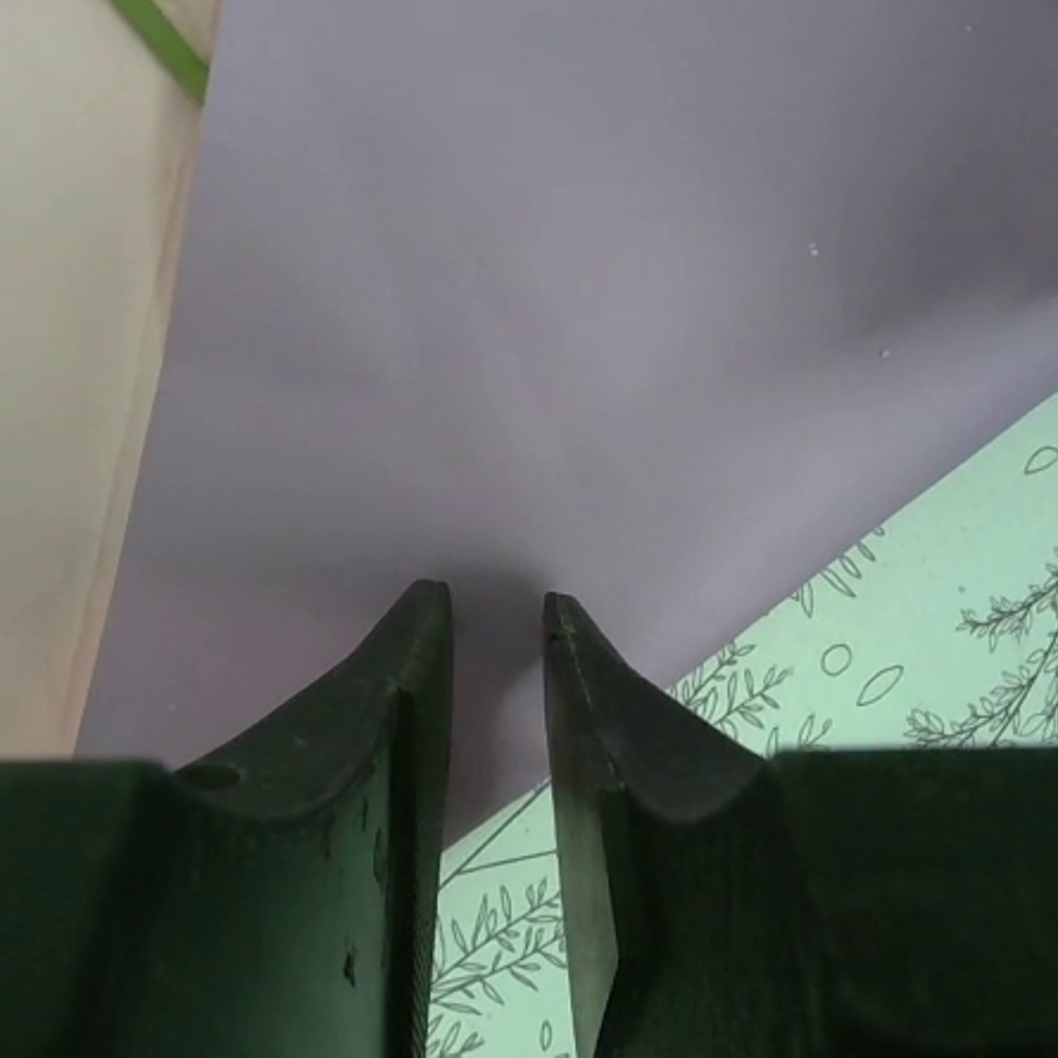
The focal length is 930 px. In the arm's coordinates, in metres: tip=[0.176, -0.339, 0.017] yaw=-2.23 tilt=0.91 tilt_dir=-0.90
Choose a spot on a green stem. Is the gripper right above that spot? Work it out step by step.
Green stem: pixel (129, 1)
Spot straight below the gripper: (483, 602)
Gap right in the picture ≈ -0.055 m
Gap up in the picture ≈ 0.091 m
Picture right, in the arm's axes = (cos(yaw), sin(yaw)) = (cos(-2.23), sin(-2.23)) = (-0.612, -0.790)
Picture up, in the arm's axes = (-sin(yaw), cos(yaw)) = (0.790, -0.612)
Move = gap right × picture right + gap up × picture up = -0.055 × (-0.612, -0.790) + 0.091 × (0.790, -0.612) = (0.106, -0.012) m
Goal = tip + move = (0.176, -0.339) + (0.106, -0.012) = (0.282, -0.351) m
Distance to move = √(0.106² + (-0.012)²) = 0.107 m
Lined up (within 0.02 m)? 0.107 ≥ 0.02, so no
